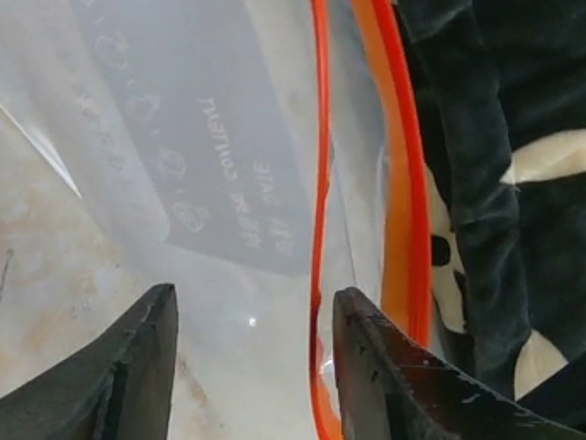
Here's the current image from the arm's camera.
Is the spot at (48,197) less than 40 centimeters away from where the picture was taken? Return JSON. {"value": true}
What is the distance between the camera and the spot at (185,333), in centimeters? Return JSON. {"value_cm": 29.8}
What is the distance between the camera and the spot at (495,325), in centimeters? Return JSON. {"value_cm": 46.4}
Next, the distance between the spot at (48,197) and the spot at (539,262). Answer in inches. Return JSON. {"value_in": 13.3}
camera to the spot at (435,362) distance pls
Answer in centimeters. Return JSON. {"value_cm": 10.2}
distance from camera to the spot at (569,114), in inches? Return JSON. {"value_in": 16.7}
